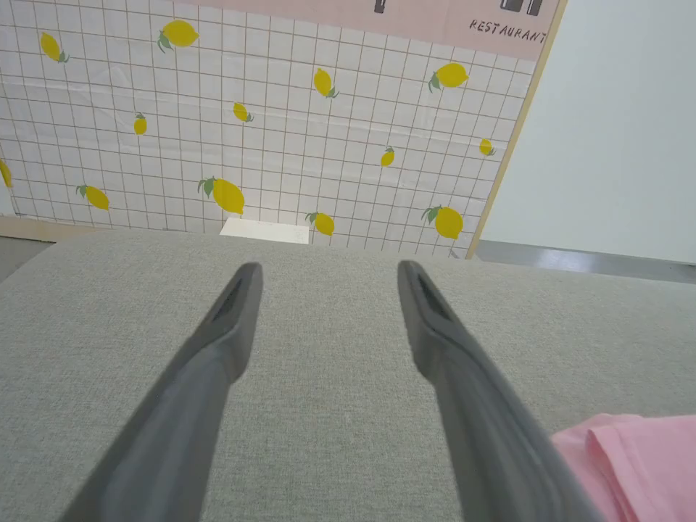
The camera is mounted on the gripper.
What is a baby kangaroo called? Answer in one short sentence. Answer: A baby kangaroo is called a joey.
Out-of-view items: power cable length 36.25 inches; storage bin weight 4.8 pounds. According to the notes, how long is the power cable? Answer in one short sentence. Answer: The power cable is 36.25 inches long.
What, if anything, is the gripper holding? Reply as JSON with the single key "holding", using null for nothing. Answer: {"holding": null}
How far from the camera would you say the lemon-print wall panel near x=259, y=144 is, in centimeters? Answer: 82.1
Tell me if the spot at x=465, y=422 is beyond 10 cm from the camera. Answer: no
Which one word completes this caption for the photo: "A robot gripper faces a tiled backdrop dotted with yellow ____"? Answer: Lemons
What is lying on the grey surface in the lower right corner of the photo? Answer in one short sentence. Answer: A pink cloth-like item is lying on the grey surface.
